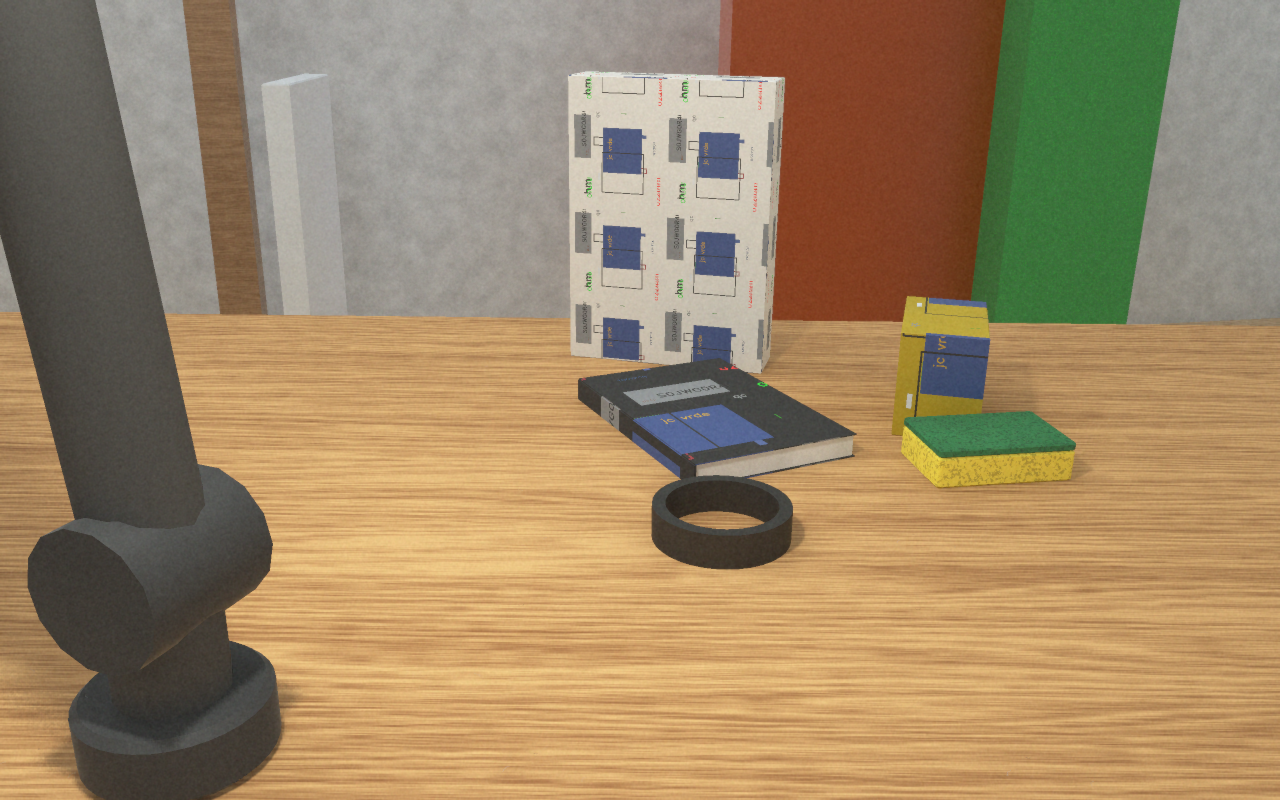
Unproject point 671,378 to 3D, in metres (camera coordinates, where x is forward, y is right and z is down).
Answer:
(1.000, 0.028, -0.019)

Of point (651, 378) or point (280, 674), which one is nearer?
point (280, 674)

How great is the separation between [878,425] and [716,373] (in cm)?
15.5

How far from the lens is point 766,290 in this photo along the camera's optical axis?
1055 mm

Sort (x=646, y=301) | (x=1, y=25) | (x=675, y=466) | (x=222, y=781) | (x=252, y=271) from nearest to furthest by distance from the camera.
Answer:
1. (x=1, y=25)
2. (x=222, y=781)
3. (x=675, y=466)
4. (x=646, y=301)
5. (x=252, y=271)

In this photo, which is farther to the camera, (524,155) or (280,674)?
(524,155)

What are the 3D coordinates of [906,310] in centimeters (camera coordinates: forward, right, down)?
(96.2, 22.9, -7.7)

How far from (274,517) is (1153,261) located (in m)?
3.909

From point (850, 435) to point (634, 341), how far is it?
11.54 inches

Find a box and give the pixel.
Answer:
[673, 216]

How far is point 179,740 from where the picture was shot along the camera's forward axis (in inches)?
19.20

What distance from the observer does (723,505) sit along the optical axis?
30.96 inches

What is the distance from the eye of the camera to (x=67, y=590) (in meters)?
0.471

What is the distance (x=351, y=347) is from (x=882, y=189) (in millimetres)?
2087

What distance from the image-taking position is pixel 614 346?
110.6cm

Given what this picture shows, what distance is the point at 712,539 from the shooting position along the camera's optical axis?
0.702 metres

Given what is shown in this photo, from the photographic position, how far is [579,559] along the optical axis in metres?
0.719

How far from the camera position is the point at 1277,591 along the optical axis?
0.691m
